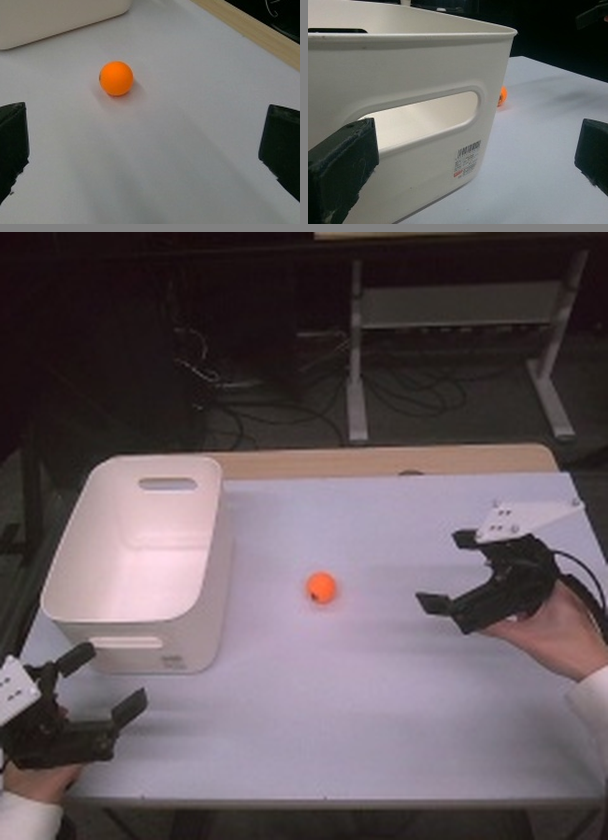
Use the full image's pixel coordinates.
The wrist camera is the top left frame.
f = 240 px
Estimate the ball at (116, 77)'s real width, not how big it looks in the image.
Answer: Something like 1.5 inches.
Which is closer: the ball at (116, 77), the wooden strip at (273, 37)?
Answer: The ball.
